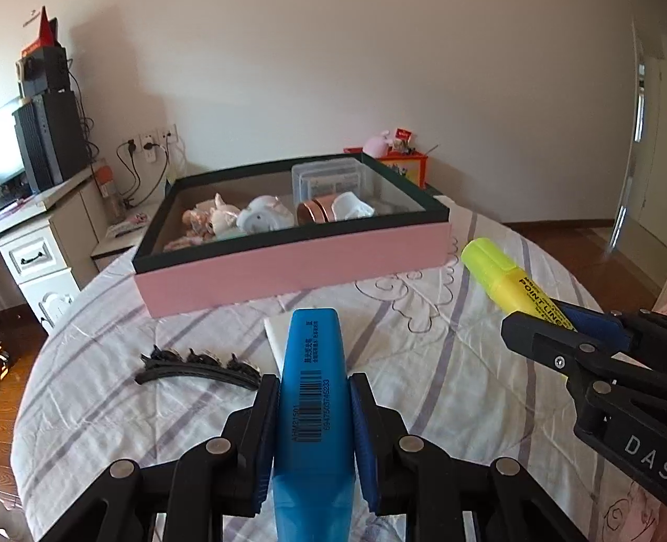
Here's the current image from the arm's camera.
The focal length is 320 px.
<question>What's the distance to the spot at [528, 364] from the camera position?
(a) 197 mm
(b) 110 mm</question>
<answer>(a)</answer>
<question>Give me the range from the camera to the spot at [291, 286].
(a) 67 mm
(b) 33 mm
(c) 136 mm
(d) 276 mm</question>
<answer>(d)</answer>
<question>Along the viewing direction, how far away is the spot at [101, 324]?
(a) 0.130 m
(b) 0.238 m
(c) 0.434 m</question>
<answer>(b)</answer>
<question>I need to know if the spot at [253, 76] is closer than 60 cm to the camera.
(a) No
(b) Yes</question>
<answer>(a)</answer>
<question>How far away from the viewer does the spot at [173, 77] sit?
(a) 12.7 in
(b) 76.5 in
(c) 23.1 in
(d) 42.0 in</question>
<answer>(d)</answer>
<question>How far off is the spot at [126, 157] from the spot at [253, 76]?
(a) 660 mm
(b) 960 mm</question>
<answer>(a)</answer>
